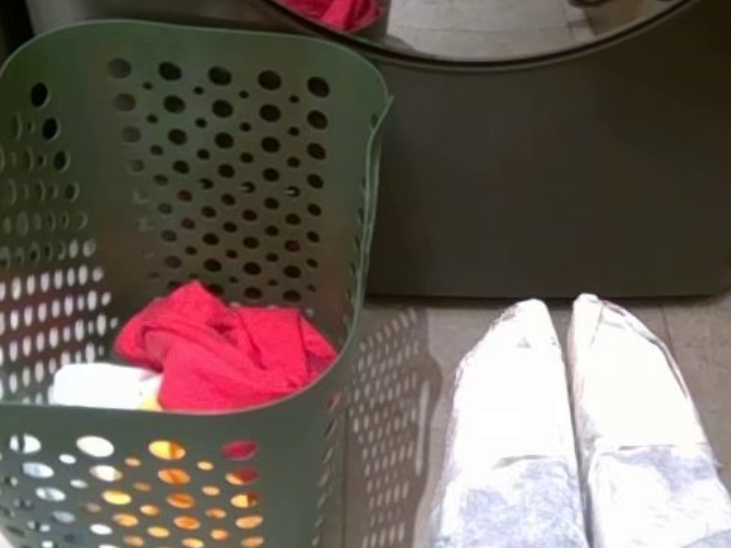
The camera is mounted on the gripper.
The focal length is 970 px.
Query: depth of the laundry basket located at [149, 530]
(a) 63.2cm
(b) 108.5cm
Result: (a) 63.2cm
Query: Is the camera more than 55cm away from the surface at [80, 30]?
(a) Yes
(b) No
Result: (a) Yes
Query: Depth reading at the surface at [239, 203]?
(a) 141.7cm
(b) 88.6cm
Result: (b) 88.6cm
